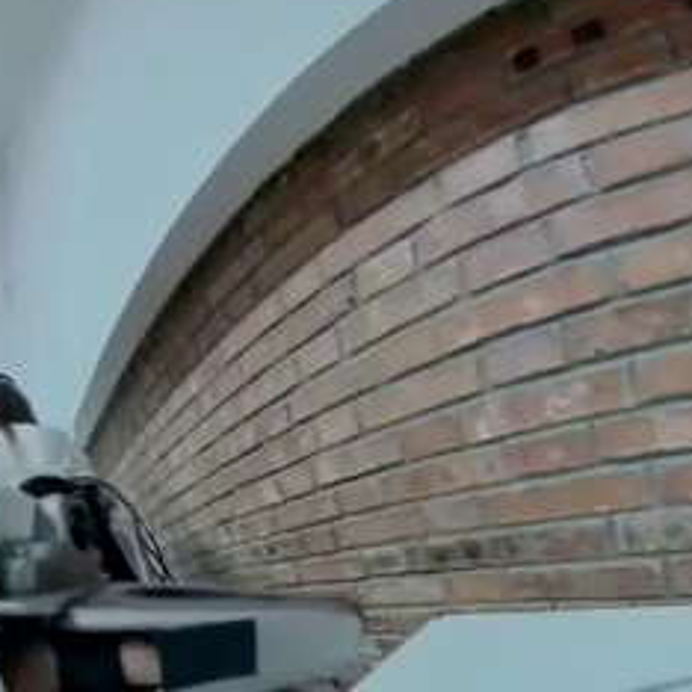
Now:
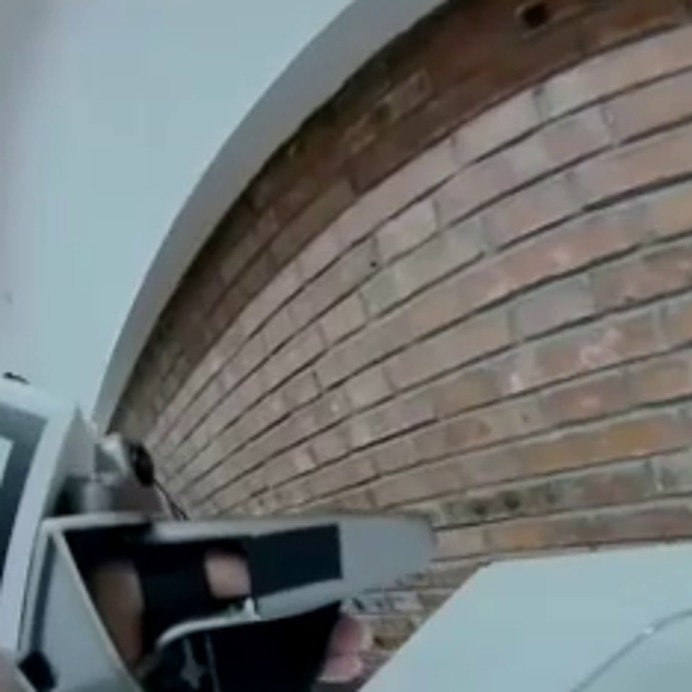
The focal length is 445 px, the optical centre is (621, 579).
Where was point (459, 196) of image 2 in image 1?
[438, 237]
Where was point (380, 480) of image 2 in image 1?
[343, 519]
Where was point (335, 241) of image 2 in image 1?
[316, 274]
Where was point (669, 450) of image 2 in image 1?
[633, 508]
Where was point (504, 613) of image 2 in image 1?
[447, 672]
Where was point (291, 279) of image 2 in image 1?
[272, 308]
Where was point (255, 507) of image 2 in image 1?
[223, 535]
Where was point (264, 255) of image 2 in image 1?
[249, 282]
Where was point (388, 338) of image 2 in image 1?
[361, 376]
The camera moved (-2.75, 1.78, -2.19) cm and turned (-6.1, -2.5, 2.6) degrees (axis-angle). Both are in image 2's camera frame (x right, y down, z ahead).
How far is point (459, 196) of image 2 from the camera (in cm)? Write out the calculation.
Match in image 1: (438, 237)
Lens distortion: too large to triangulate
Depth: about 42.8 cm
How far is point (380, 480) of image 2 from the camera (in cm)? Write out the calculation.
Match in image 1: (343, 519)
Lens distortion: too large to triangulate
Depth: about 72.6 cm
